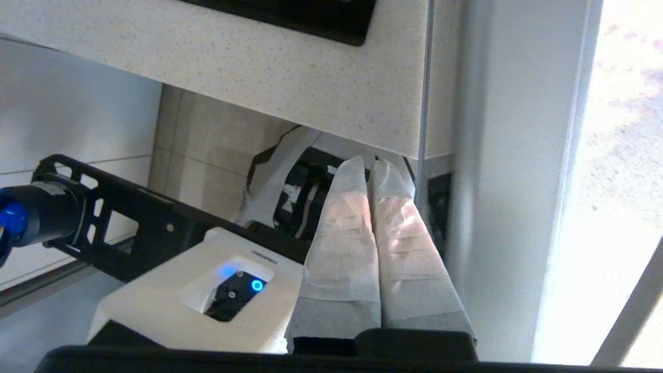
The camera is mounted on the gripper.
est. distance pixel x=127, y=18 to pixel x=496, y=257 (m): 0.538
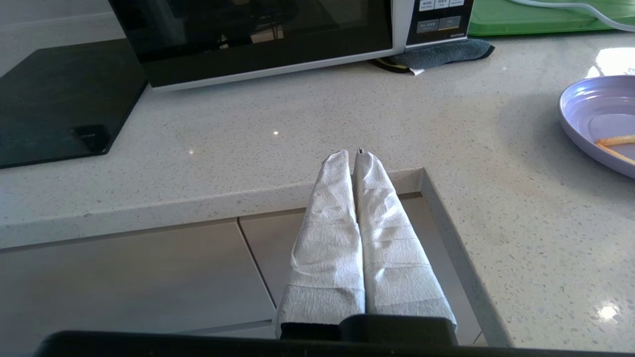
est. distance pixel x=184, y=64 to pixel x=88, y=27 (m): 0.519
